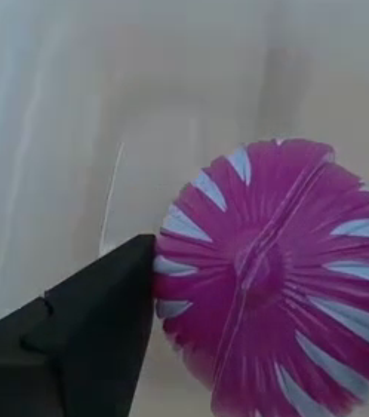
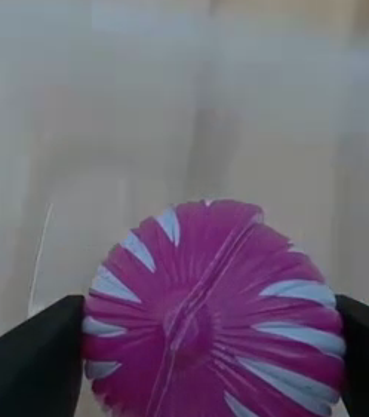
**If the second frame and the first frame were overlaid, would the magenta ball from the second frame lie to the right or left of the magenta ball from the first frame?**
Left.

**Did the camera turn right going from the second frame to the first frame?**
No.

